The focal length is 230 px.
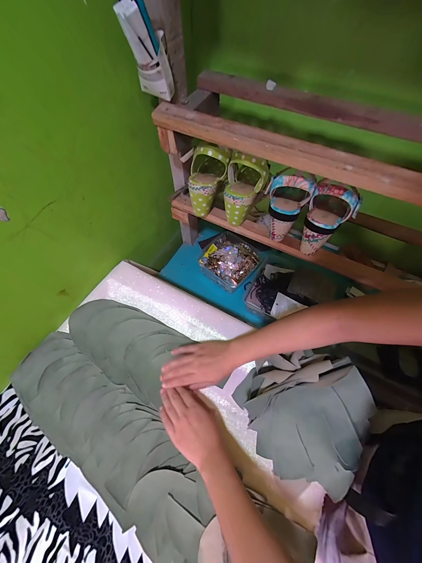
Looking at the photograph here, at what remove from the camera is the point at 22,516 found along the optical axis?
0.36 metres

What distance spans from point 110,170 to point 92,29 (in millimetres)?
219

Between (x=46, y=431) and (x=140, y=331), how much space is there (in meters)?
0.23

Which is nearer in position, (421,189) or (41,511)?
(421,189)

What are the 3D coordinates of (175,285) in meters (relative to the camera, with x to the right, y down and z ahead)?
(-0.112, 0.013, 0.732)

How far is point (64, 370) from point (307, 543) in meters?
0.52

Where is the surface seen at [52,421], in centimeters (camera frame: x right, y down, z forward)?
(-28.8, 25.5, 41.9)

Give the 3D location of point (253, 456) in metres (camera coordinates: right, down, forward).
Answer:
(0.076, 0.315, 0.414)

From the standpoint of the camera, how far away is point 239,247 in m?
0.73

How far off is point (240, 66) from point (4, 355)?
858 millimetres

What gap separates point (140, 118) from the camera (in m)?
0.49

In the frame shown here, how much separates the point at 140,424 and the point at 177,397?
0.09 meters

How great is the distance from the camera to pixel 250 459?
41.3 cm

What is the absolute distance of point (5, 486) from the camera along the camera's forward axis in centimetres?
38.1

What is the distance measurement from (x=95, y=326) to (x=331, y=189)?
547mm

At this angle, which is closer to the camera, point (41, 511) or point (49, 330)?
point (41, 511)

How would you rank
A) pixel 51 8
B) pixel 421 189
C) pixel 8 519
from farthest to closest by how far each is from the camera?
pixel 51 8, pixel 8 519, pixel 421 189

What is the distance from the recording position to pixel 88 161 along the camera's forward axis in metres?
0.42

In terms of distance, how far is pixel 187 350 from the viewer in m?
0.45

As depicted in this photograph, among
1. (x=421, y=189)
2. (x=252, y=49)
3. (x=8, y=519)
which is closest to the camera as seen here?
(x=421, y=189)

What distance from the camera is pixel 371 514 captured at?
31.5 cm

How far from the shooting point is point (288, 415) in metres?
0.42

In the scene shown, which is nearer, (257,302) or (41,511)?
(41,511)
